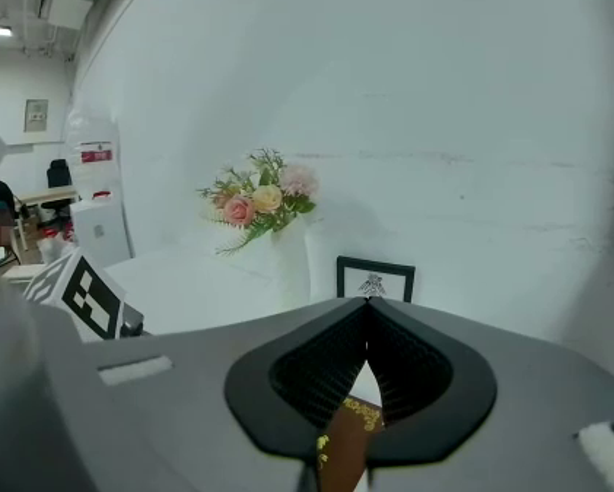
Query: Need depth of the surface at (x=178, y=221) from the camera.
A: 148.5 centimetres B: 76.4 centimetres
Result: B
Query: Of the surface at (x=266, y=259) and the surface at (x=321, y=335), which has the smaller depth?
A: the surface at (x=266, y=259) B: the surface at (x=321, y=335)
Result: B
Query: Need the farther of the surface at (x=438, y=365) and the surface at (x=409, y=215) from the camera.
A: the surface at (x=438, y=365) B: the surface at (x=409, y=215)
Result: B
Query: Please estimate how far the surface at (x=304, y=200) lies from the surface at (x=266, y=259).
A: 15.5 centimetres B: 36.7 centimetres C: 56.6 centimetres D: 23.8 centimetres
Result: D
